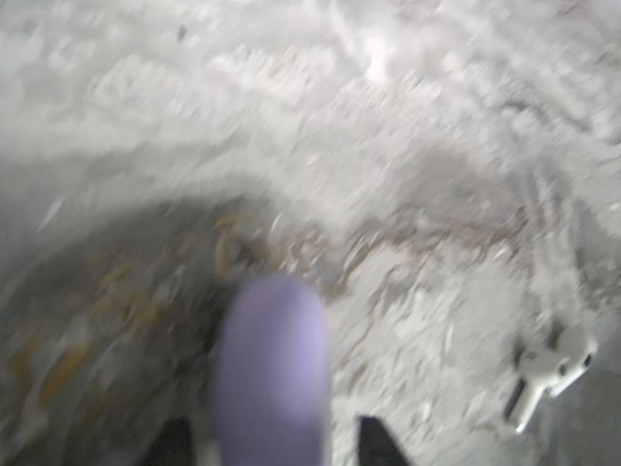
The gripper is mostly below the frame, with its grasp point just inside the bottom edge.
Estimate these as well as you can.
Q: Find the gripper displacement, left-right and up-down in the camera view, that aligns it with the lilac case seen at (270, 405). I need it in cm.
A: 0.1cm left and 1.7cm up, then it's aligned.
